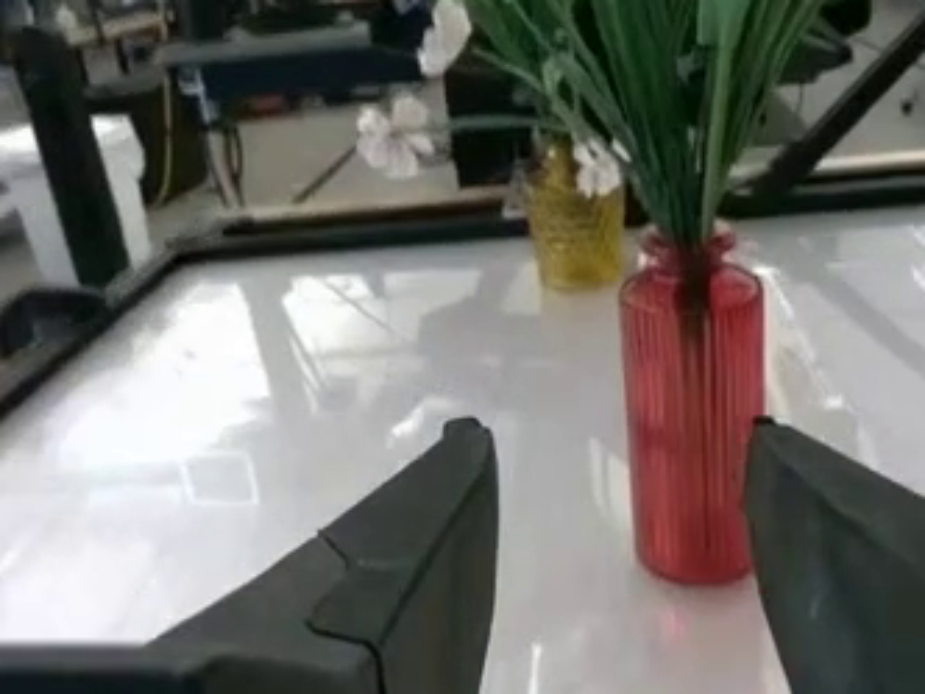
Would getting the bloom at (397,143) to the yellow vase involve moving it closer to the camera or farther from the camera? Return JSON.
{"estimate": "farther"}
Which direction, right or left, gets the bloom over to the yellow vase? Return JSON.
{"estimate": "right"}
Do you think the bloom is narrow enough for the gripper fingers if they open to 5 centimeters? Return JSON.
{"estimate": true}
